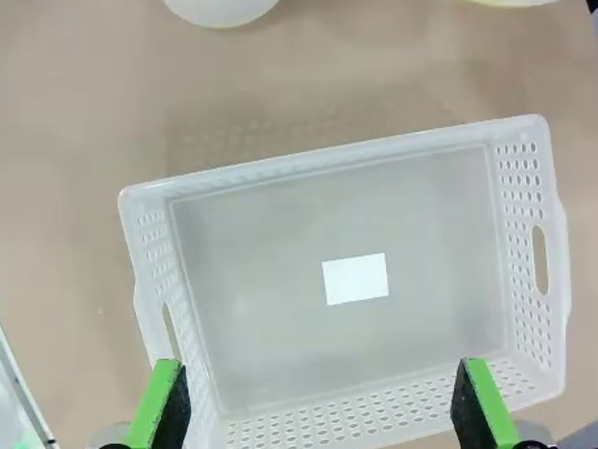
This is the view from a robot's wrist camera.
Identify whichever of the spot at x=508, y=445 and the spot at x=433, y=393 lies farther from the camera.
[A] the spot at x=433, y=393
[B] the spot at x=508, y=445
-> [A] the spot at x=433, y=393
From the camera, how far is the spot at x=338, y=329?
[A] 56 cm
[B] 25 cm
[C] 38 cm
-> [C] 38 cm
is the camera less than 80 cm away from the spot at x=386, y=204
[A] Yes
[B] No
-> [A] Yes
